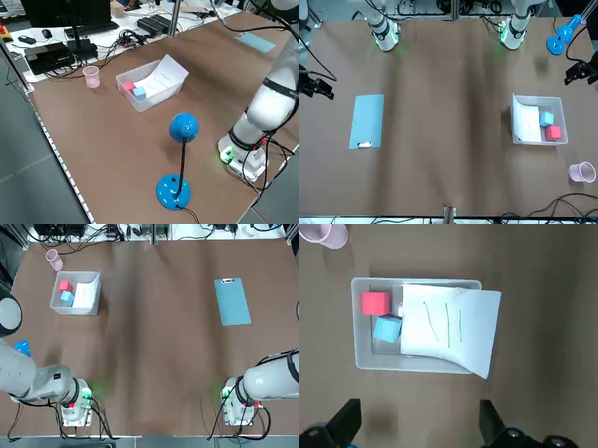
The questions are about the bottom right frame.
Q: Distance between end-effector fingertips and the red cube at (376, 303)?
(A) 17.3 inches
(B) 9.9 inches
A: A
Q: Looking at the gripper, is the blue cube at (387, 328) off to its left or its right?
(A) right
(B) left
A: B
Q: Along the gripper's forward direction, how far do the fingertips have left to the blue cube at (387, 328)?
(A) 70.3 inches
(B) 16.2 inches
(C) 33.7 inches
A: B
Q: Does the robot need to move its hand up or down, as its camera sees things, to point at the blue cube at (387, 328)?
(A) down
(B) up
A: B
